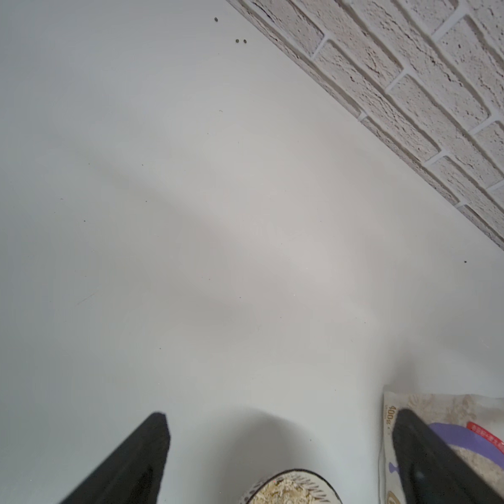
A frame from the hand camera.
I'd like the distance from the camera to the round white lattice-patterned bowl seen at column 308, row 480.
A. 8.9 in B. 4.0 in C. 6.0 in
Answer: A
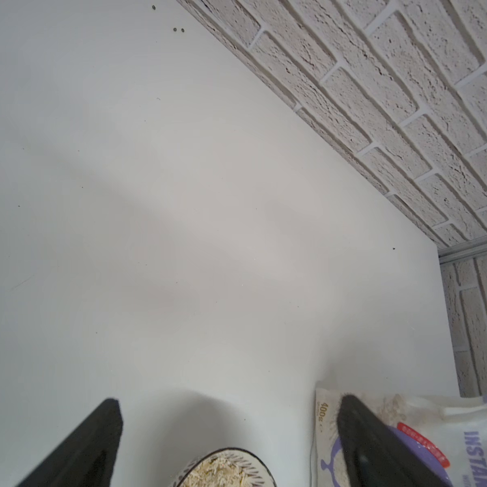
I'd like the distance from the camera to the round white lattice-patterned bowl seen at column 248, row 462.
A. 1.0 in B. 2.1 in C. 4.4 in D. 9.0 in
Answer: D
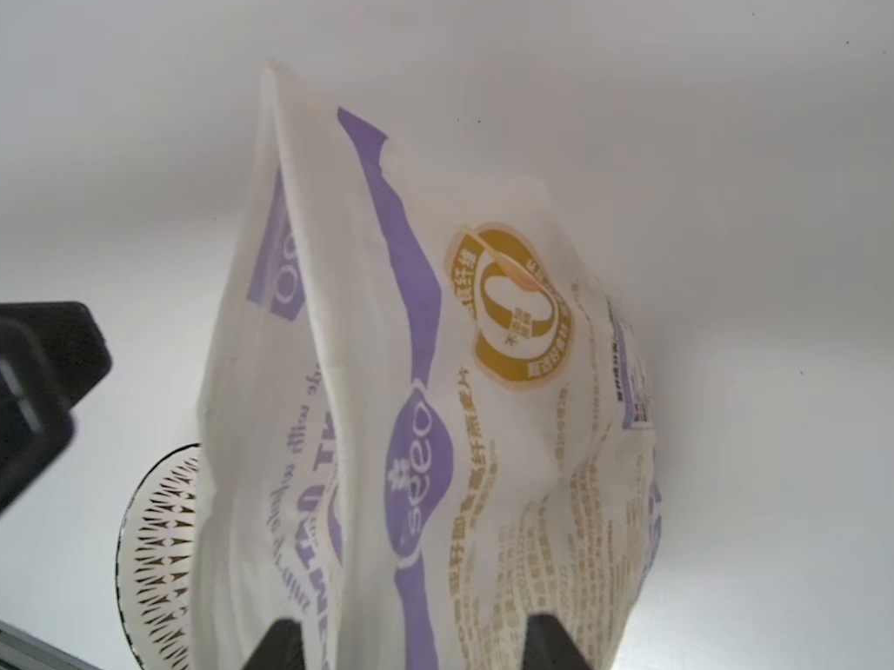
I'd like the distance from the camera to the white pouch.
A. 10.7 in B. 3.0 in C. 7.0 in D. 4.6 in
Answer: D
